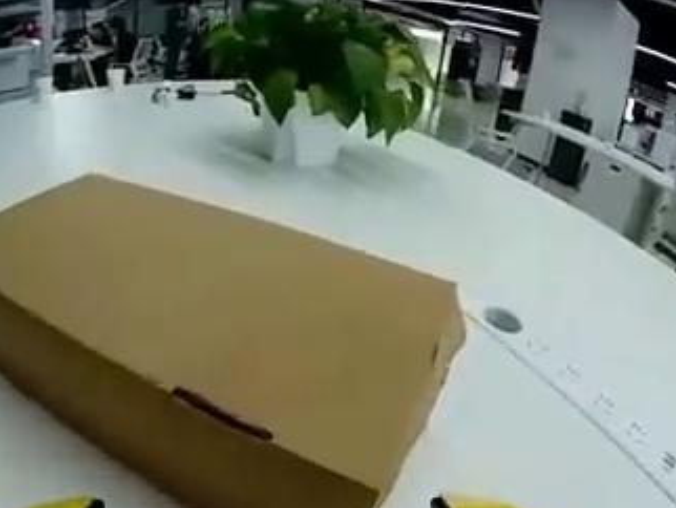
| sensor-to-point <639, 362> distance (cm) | 38.5 |
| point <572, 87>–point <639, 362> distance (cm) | 540.8 |
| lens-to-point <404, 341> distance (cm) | 19.4 |
